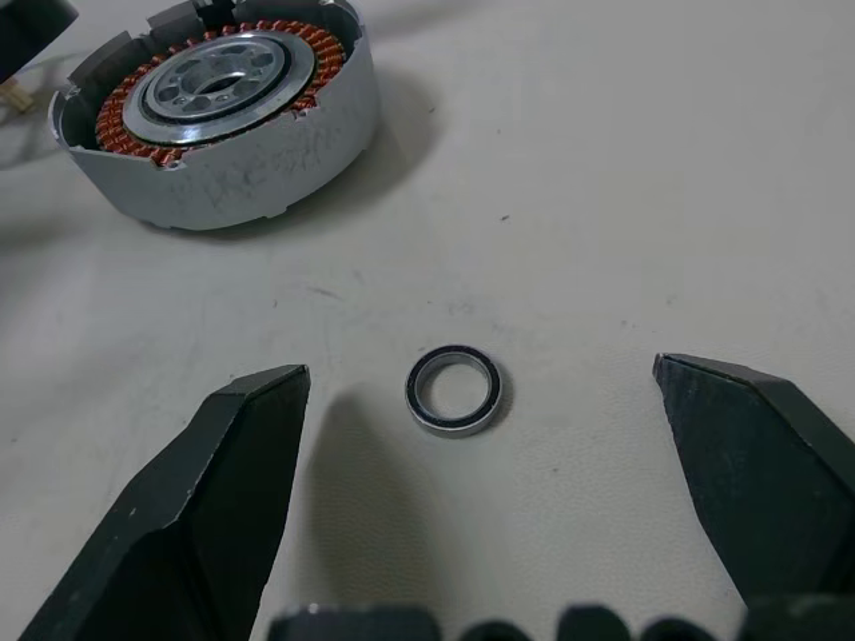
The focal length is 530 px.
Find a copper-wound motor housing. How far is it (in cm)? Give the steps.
Position in the image: (203, 127)
Endpoints: (59, 143), (375, 80)
Size in pixels = sqrt((375 - 59)**2 + (143 - 80)**2) = 322 px
Physical size ~ 9.2 cm
Distance from the camera = focal length * physical size / size in pixels = 530 * 9.2 / 322 = 15.1 cm
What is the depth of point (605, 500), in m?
0.097
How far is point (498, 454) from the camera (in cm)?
10.5
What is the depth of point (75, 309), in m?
0.148
